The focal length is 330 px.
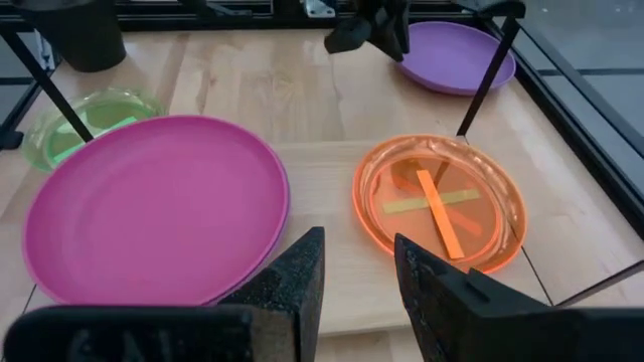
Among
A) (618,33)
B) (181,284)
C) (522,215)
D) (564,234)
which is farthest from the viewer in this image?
(618,33)

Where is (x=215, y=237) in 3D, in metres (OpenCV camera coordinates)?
(-0.089, 0.046, 0.267)

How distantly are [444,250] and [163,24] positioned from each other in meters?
0.562

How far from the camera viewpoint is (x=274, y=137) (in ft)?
1.340

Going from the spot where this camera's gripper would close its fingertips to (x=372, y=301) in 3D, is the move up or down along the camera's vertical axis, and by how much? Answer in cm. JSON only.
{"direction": "down", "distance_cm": 7.3}

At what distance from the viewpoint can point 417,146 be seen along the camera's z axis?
335mm

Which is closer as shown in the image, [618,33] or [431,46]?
[431,46]

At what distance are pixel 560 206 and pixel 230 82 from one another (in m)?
0.449

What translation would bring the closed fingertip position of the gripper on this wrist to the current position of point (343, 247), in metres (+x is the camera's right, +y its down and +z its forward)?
(0.005, 0.037, 0.169)

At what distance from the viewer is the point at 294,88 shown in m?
0.469

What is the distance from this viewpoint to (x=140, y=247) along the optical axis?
25.6 cm

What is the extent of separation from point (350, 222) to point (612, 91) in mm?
2321

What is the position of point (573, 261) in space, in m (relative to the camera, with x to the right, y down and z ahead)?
(0.248, 0.080, 0.323)

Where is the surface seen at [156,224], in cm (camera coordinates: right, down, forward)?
(-14.1, 3.6, 27.1)

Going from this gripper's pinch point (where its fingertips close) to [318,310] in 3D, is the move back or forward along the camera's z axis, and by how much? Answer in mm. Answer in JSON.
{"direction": "back", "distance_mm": 20}

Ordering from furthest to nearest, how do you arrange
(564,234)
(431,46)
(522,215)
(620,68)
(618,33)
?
(618,33), (620,68), (431,46), (564,234), (522,215)

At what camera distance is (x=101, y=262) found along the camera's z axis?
243 millimetres

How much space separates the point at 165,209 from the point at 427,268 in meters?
0.261

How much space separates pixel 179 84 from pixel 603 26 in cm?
303.2

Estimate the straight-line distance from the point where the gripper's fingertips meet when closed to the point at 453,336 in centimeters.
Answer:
4.8

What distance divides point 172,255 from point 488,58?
0.525 metres

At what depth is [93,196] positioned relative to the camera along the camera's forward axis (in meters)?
0.275

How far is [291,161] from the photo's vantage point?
0.335 metres

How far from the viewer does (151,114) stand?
0.418 meters

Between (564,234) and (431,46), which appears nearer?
(564,234)

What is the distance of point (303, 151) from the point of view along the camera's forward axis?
344 mm

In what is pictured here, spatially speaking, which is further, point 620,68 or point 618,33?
point 618,33
